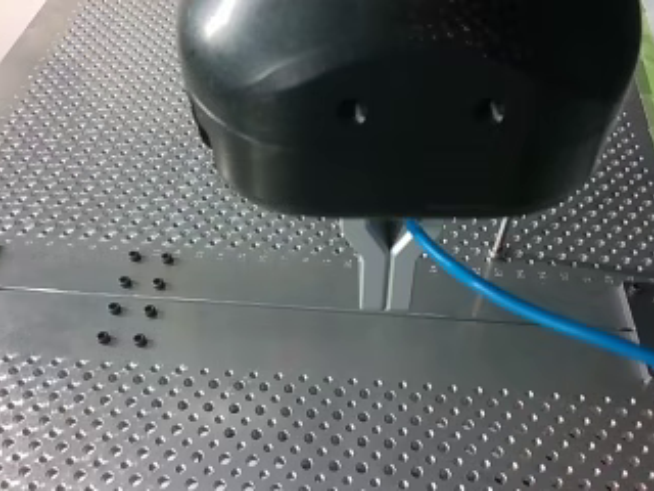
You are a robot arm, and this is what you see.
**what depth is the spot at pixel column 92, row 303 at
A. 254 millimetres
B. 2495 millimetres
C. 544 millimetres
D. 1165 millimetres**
C

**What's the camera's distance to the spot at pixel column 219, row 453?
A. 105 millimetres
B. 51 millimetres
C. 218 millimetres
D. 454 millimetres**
D

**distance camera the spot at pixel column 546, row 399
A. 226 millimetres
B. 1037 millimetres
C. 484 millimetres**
C

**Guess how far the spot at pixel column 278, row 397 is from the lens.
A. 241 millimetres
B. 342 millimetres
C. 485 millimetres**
C

